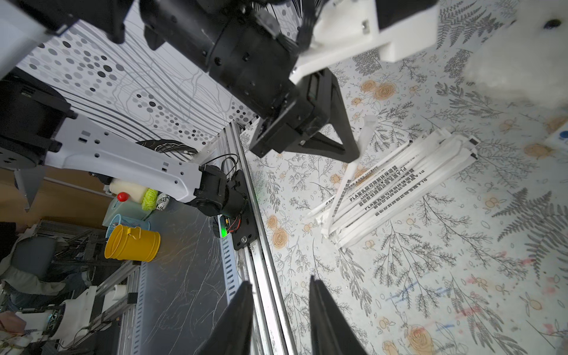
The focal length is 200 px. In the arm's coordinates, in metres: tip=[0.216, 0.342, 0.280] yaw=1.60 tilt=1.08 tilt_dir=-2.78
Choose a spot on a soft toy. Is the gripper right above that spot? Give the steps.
Soft toy: pixel (517, 68)
Where the gripper would land: (376, 298)
Offset right in the picture ≈ 0.218 m
Offset up in the picture ≈ 0.222 m
Picture right, in the arm's axes = (cos(yaw), sin(yaw)) = (cos(1.60), sin(1.60)) = (-0.029, 1.000)
Picture up, in the arm's axes = (-sin(yaw), cos(yaw)) = (-1.000, -0.029)
Move = offset right × picture right + offset up × picture up = 0.218 × (-0.029, 1.000) + 0.222 × (-1.000, -0.029) = (-0.228, 0.212) m
Target = tip + move = (0.216, 0.342) + (-0.228, 0.212) = (-0.012, 0.554) m
Length of the move = √((-0.228)² + 0.212²) = 0.311 m
Lined up (within 0.02 m)? 0.311 ≥ 0.02, so no
